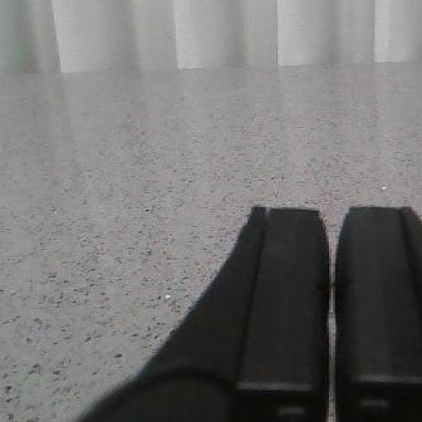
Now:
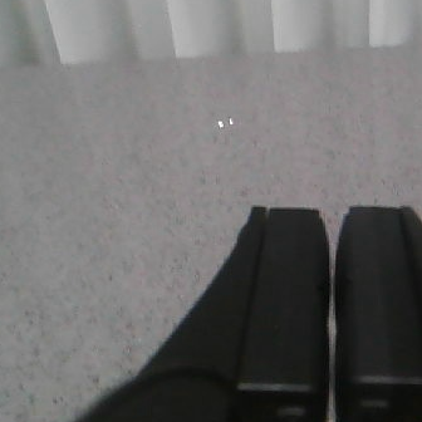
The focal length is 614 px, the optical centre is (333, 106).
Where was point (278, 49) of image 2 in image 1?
[282, 63]
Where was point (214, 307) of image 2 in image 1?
on the gripper
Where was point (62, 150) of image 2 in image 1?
[50, 122]
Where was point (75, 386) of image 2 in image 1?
[30, 275]
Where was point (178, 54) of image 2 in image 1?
[181, 66]
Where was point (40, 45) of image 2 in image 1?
[43, 59]
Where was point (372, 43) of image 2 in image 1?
[377, 59]
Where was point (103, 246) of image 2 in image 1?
[81, 181]
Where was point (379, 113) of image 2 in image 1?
[384, 98]
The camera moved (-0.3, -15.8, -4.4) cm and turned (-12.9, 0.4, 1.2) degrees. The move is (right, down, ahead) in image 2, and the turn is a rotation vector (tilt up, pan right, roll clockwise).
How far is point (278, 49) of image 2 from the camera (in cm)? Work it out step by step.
Same point in image 1: (282, 63)
Lens distortion: small
Corrected for the turn = (282, 63) rotated by (12.9, -0.4, -1.2) degrees = (273, -79)
Parallax in y = -79 - 49 = -128 px
Pixels from centre = -79 - 106 = -185 px
Depth = (focal length * move down - pixels from centre * move ahead) / parallax = (614 * (-15.8) - (-185) * (-4.4)) / (-128) = (-9701.2 - 814) / (-128) = -10515.2 / (-128) = 82.2 cm
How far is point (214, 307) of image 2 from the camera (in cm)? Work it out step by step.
Same point in image 1: it moves with the camera, so can't triangulate
Depth ≈ 8.2 cm
